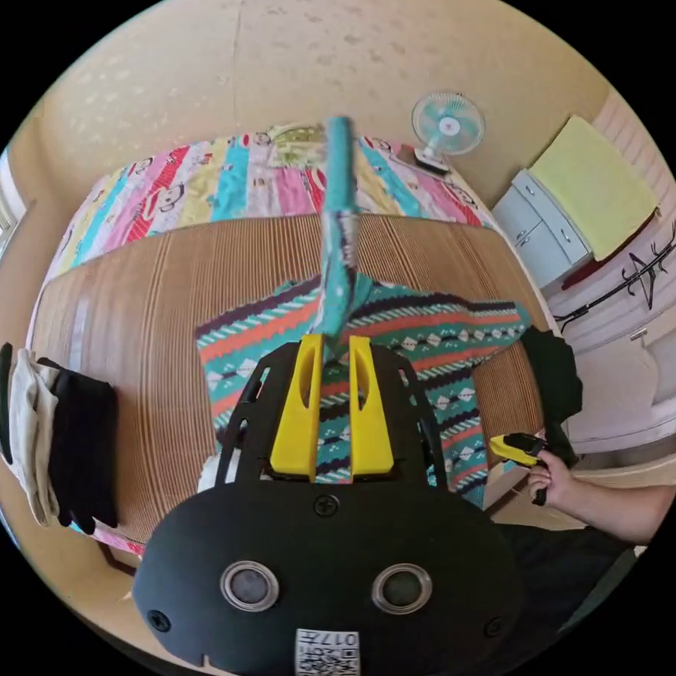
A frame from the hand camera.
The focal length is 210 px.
Estimate the camera's range to the striped mat at (152,303).
Answer: 379 mm
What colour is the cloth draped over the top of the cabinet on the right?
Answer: Pale yellow-green
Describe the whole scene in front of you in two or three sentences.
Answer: A patterned knitted garment is spread out on a bed covered with a brown striped mat, and a yellow-tipped gripper is holding part of it up. Other clothes lie at the left and right edges of the bed, with a small fan near the far wall and a cabinet to the right. A person's hand at the right holds another device with yellow tips.
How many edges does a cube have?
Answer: Twelve
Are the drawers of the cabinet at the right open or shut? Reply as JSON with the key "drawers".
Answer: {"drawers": "shut"}
What's the distance from my viewpoint to the spot at (170,222)?
Answer: 463 mm
